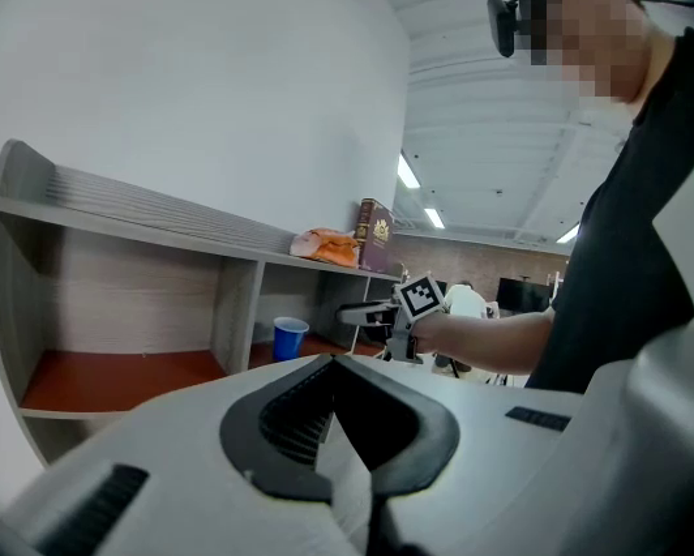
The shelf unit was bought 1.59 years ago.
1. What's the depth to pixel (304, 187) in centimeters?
43.3
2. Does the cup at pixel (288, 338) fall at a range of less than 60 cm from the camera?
yes
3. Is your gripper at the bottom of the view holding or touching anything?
No, your gripper doesn't appear to be holding or touching anything.
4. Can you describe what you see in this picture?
A person in a dark top with a blurred face reaches a gripper-like device with a square marker toward a grey shelf unit holding a blue cup, with a dark red book and an orange item on top.
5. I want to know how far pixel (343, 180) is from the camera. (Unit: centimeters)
54.4
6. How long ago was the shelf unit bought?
1.59 years ago
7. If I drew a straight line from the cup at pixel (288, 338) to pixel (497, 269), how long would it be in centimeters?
527.0
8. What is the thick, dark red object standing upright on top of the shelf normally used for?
Reading
